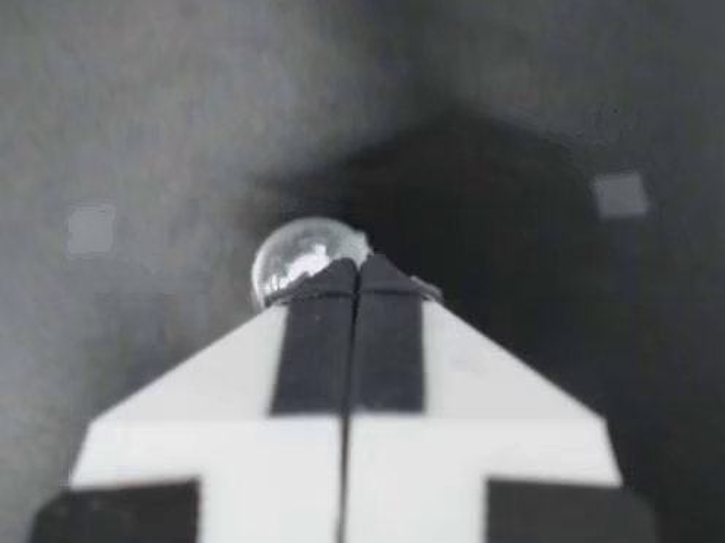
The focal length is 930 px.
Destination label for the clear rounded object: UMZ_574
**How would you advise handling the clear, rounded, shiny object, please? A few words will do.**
Gently, without squeezing hard

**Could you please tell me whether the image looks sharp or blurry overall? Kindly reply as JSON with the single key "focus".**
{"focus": "blurry"}

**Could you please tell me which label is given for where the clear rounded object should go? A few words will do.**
UMZ_574

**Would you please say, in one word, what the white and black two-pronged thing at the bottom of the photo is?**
Gripper

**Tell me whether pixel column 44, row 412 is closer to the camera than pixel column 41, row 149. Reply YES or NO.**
YES.

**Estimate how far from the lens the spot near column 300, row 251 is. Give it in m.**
0.376 metres.

